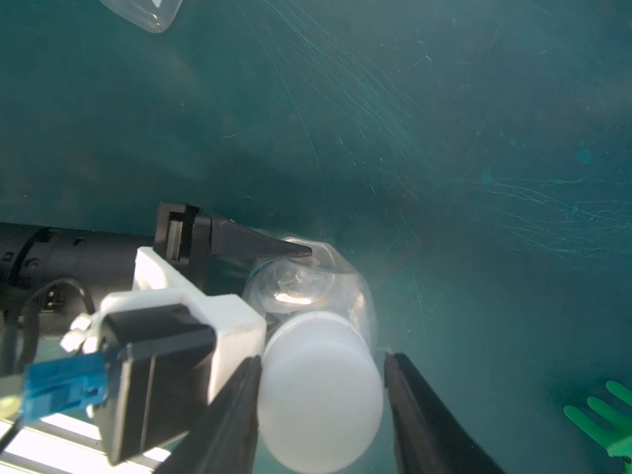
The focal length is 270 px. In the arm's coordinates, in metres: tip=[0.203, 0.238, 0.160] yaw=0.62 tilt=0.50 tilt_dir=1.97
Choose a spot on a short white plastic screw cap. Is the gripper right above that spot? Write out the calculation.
Short white plastic screw cap: pixel (320, 394)
Where the gripper would land: (320, 374)
Gap right in the image ≈ 0.000 m
Gap up in the image ≈ -0.002 m
Image right, in the arm's axes = (cos(yaw), sin(yaw)) = (cos(0.62), sin(0.62)) = (0.814, 0.581)
Image up, in the arm's axes = (-sin(yaw), cos(yaw)) = (-0.581, 0.814)
Move = gap right · image right + gap up · image up = 0.000 · (0.814, 0.581) + (-0.002) · (-0.581, 0.814) = (0.001, -0.002) m
Goal = tip + move = (0.203, 0.238) + (0.001, -0.002) = (0.204, 0.236) m
Length of the move = √(0.001² + (-0.002)²) = 0.002 m
Lined up (within 0.02 m)? 0.002 < 0.02, so yes
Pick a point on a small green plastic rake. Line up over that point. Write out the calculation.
Small green plastic rake: pixel (628, 426)
Where the gripper would land: (320, 374)
Gap right in the image ≈ 0.314 m
Gap up in the image ≈ -0.126 m
Image right, in the arm's axes = (cos(yaw), sin(yaw)) = (cos(0.62), sin(0.62)) = (0.814, 0.581)
Image up, in the arm's axes = (-sin(yaw), cos(yaw)) = (-0.581, 0.814)
Move = gap right · image right + gap up · image up = 0.314 · (0.814, 0.581) + (-0.126) · (-0.581, 0.814) = (0.329, 0.080) m
Goal = tip + move = (0.203, 0.238) + (0.329, 0.080) = (0.532, 0.318) m
Length of the move = √(0.329² + 0.080²) = 0.339 m
Lined up before the move (within 0.02 m)? 0.339 ≥ 0.02, so no
